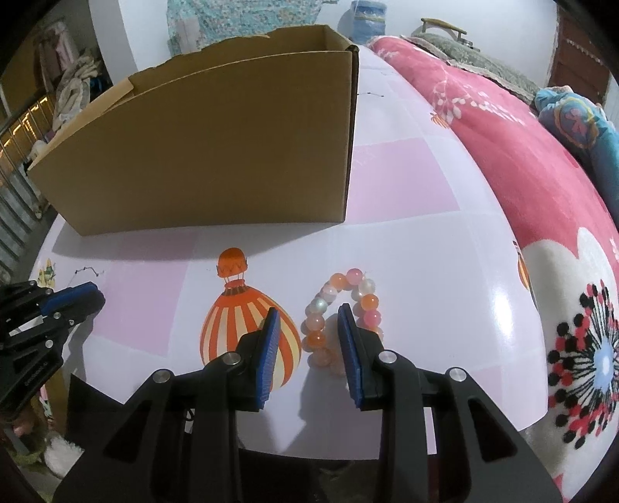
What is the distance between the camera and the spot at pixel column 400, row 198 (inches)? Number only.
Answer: 6.2
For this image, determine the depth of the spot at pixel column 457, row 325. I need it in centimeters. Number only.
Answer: 10.6
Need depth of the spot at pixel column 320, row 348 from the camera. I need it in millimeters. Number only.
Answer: 118
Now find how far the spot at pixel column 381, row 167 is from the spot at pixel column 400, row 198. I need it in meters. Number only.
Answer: 0.037
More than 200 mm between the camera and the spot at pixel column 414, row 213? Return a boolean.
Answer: false
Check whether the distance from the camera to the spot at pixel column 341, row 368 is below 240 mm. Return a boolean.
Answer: true
